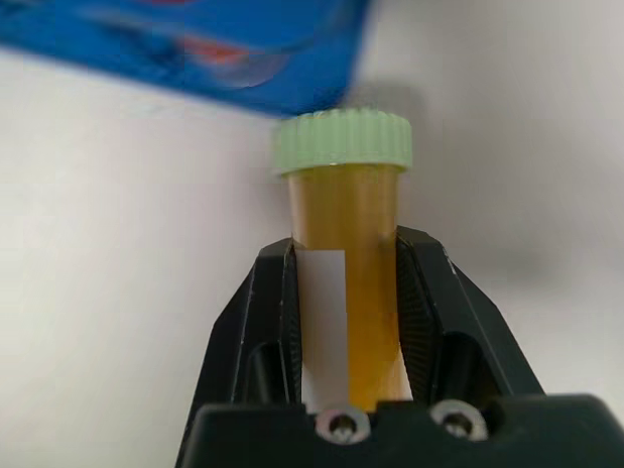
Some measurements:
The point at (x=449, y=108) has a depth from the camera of 106 mm.
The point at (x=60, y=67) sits 115 mm from the camera.
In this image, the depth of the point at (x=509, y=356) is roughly 63 mm.
